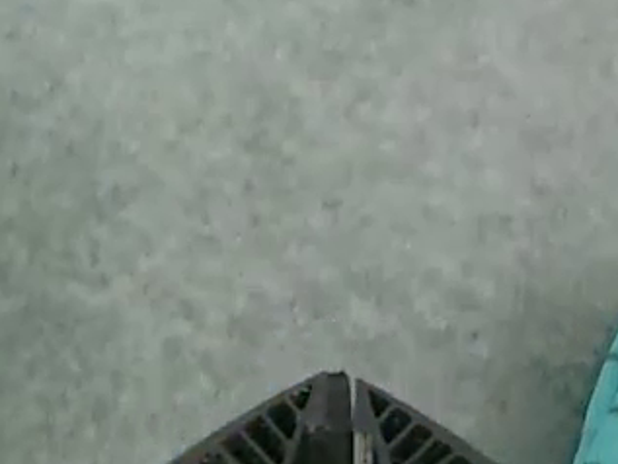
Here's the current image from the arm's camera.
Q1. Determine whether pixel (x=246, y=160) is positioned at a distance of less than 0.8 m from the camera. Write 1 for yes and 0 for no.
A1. 1

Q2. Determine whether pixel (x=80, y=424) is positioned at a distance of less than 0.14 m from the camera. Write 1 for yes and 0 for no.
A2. 0

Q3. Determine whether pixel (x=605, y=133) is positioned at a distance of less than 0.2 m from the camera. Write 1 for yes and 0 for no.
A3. 0

